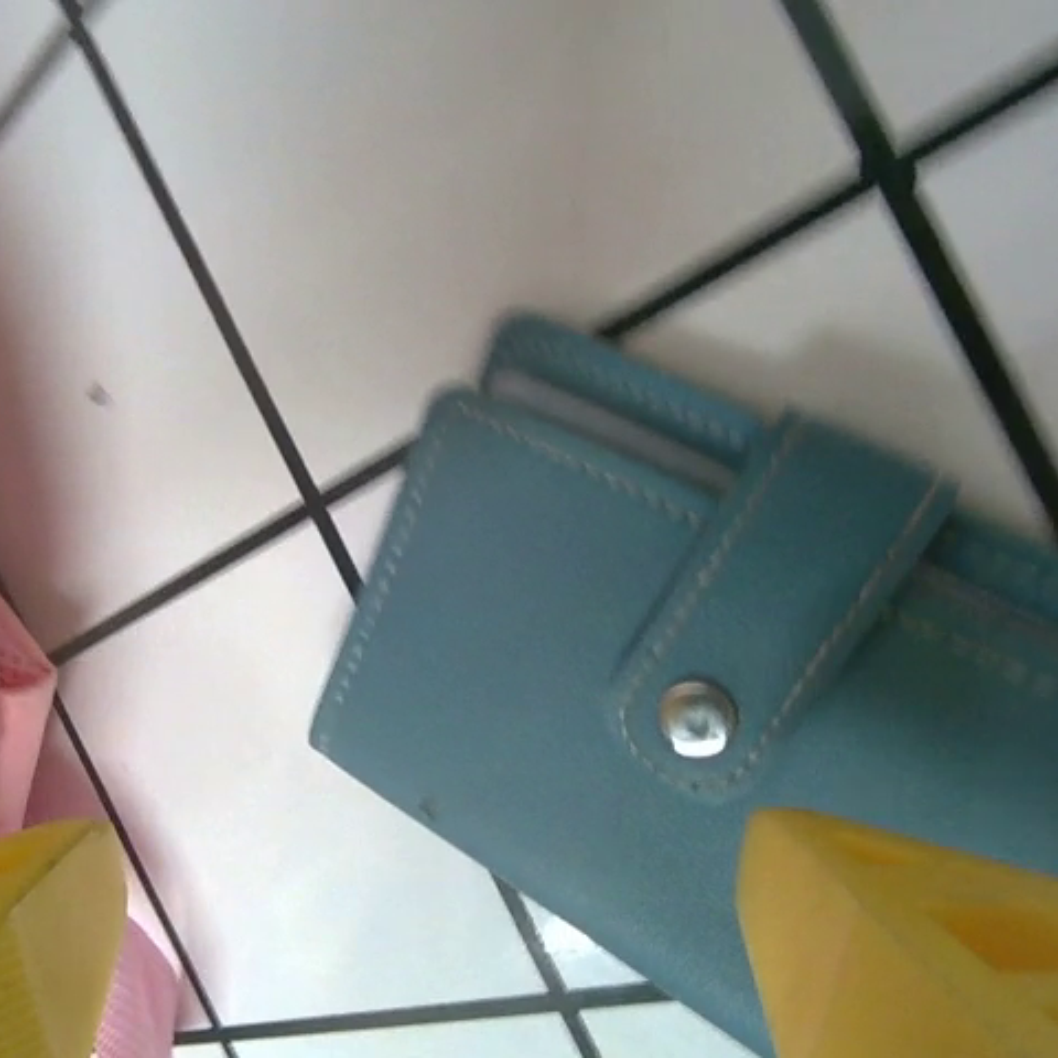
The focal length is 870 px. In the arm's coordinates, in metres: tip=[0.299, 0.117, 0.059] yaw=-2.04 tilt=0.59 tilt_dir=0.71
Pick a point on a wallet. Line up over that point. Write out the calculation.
Wallet: at (675, 706)
Going straight down, the gripper lands at: (565, 721)
Error right in the picture ≈ 0.017 m
Error up in the picture ≈ 0.007 m
Picture right, in the arm's axes = (cos(yaw), sin(yaw)) = (cos(-2.04), sin(-2.04)) = (-0.452, -0.892)
Picture up, in the arm's axes = (-sin(yaw), cos(yaw)) = (0.892, -0.452)
Move = error right × picture right + error up × picture up = 0.017 × (-0.452, -0.892) + 0.007 × (0.892, -0.452) = (-0.001, -0.018) m
Goal = tip + move = (0.299, 0.117) + (-0.001, -0.018) = (0.298, 0.099) m
Length of the move = √((-0.001)² + (-0.018)²) = 0.018 m
Lined up already (within 0.02 m)? 0.018 < 0.02, so yes
